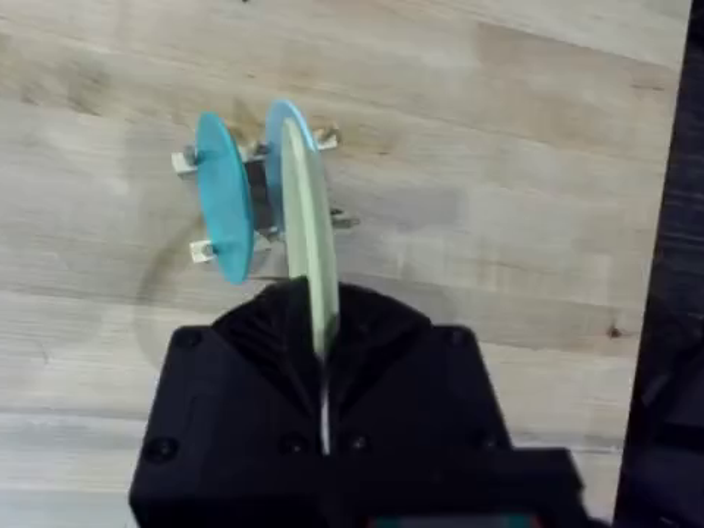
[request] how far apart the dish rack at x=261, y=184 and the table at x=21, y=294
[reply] Just about 193 millimeters.
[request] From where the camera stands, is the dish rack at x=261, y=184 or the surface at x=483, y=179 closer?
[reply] The dish rack at x=261, y=184.
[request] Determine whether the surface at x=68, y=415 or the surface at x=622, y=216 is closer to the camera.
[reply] The surface at x=68, y=415, by the look of it.
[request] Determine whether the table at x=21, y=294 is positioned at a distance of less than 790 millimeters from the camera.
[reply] yes
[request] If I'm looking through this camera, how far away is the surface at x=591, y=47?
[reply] The camera is 492 millimeters from the surface at x=591, y=47.
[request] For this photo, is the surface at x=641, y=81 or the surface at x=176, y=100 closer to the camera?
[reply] The surface at x=176, y=100 is nearer.
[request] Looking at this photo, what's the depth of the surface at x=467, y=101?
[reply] Maybe 463 millimeters.
